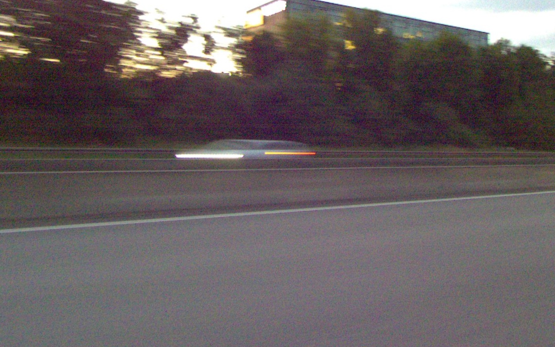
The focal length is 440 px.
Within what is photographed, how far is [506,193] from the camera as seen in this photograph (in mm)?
13895

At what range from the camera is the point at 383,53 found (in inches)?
1872

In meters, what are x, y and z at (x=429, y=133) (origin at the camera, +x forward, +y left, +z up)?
(51.27, -17.89, 4.46)

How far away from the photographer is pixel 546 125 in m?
58.8

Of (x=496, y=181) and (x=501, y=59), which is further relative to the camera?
(x=501, y=59)

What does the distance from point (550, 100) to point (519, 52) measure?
25.7ft

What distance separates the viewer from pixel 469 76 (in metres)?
53.0

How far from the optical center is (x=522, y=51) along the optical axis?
6144cm

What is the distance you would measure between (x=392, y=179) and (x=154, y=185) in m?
6.62

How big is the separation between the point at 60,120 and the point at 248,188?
25.9m

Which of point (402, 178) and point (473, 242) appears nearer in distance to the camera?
point (473, 242)

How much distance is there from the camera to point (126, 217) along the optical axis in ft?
27.7

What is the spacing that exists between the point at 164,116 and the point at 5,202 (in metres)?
29.0

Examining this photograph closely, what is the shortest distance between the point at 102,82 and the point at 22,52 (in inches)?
214

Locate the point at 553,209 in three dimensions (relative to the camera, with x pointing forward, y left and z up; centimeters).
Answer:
(1067, -671, -82)

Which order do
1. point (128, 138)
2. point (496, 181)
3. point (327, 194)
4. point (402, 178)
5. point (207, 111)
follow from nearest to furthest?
point (327, 194)
point (402, 178)
point (496, 181)
point (128, 138)
point (207, 111)

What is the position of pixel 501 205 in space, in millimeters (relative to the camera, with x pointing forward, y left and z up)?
(11040, -5615, -776)

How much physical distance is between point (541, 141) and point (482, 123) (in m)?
8.21

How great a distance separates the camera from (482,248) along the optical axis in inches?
254

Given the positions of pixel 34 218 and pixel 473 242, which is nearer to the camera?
pixel 473 242

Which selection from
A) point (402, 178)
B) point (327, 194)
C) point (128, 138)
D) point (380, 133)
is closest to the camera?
point (327, 194)

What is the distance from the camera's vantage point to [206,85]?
36238 millimetres

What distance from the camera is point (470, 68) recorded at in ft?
174
